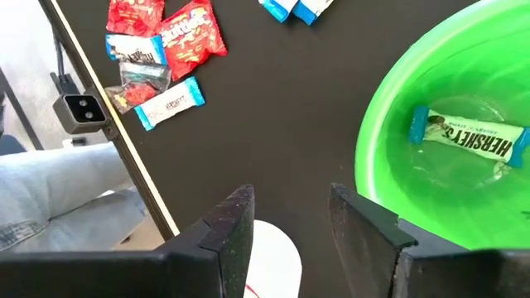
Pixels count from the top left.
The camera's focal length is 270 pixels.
the red sweet at 135,15 side relative to gripper (left/right): Left.
the red candy at 192,40 side relative to gripper (left/right): Left.
end effector to the red sweet at 135,15 axial: 0.269 m.
